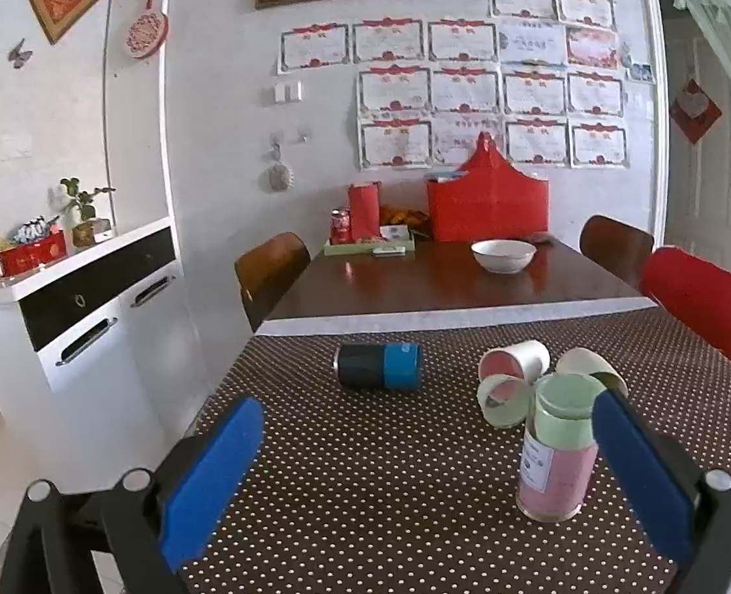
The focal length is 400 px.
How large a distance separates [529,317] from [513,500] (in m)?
0.463

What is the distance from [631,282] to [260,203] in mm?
1408

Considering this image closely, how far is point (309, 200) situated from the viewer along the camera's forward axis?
62.19 inches

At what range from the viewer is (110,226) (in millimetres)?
1242

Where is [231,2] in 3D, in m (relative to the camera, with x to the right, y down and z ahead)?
(-0.623, -1.218, 1.294)

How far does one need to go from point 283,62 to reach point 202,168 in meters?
0.554

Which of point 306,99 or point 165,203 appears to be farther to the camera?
point 165,203

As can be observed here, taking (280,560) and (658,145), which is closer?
(280,560)

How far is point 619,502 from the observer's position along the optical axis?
1.014 feet

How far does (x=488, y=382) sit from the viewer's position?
473mm

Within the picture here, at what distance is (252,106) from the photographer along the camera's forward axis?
1458 millimetres

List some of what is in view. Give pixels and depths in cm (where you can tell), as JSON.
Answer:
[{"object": "red box", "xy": [487, 200], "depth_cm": 130.9}, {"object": "white bowl", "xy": [504, 256]}, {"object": "tape roll", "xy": [504, 399], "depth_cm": 46.9}, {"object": "white cabinet", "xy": [94, 320], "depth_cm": 111.2}, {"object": "dotted tablecloth", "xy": [396, 497], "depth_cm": 38.0}, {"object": "cream cup", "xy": [589, 367]}]

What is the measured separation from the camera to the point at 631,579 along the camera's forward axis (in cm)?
22.2

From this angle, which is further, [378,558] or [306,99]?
[306,99]

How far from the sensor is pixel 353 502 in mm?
381

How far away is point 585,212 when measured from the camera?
58.59 inches

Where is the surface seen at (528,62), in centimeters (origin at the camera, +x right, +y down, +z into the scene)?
(61.8, -93.6, 130.0)

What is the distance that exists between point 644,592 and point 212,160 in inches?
71.11
